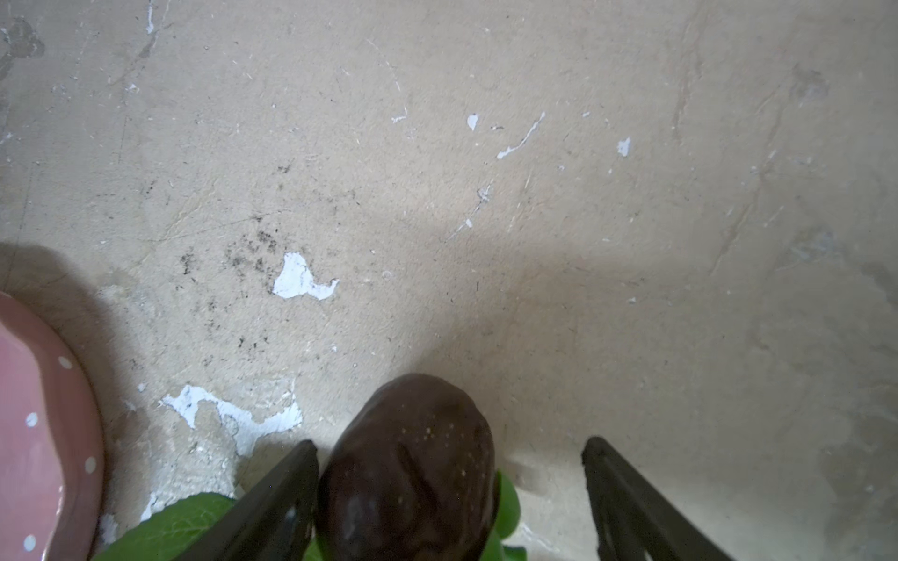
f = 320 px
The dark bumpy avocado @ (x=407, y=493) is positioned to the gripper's left.
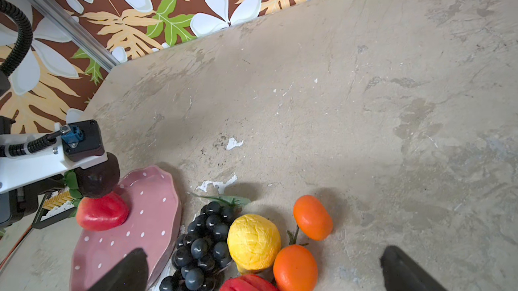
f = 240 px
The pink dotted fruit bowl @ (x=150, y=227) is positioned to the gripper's left.
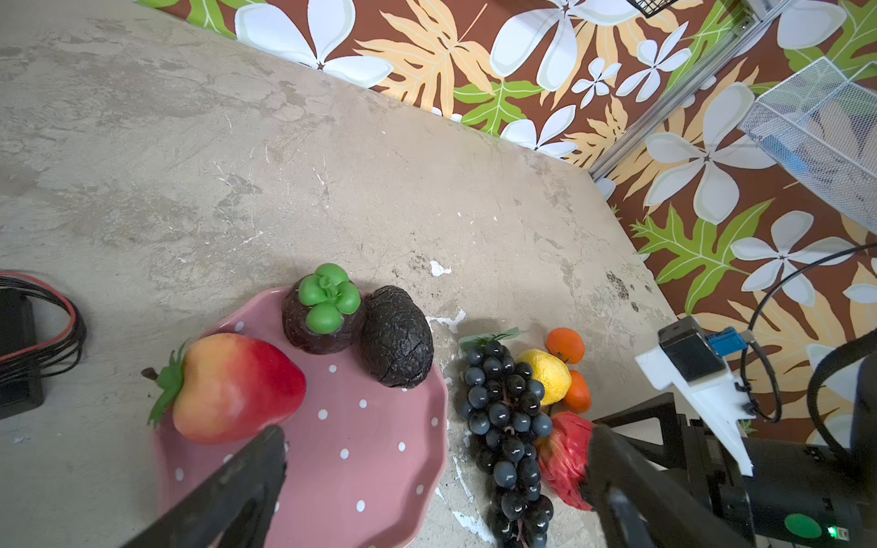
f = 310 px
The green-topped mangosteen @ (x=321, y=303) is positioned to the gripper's left.
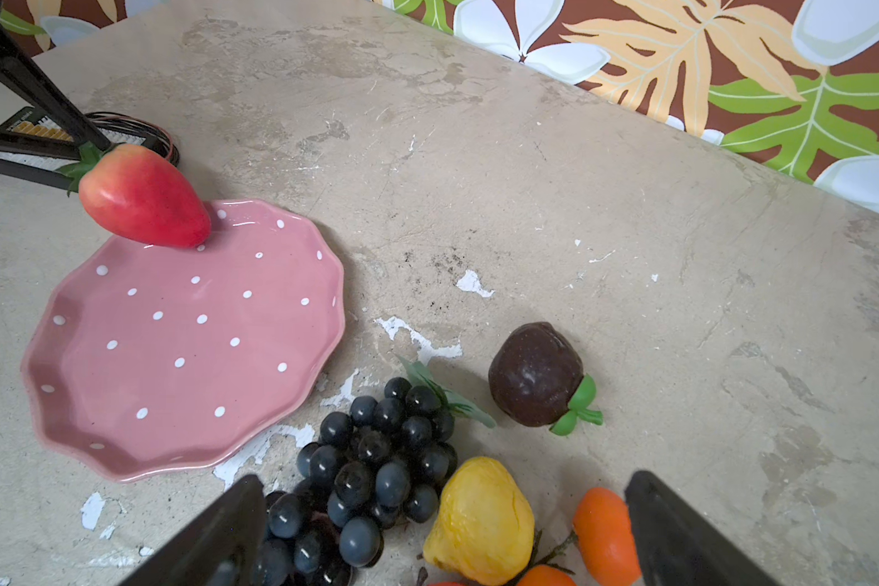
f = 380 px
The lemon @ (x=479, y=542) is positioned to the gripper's right.
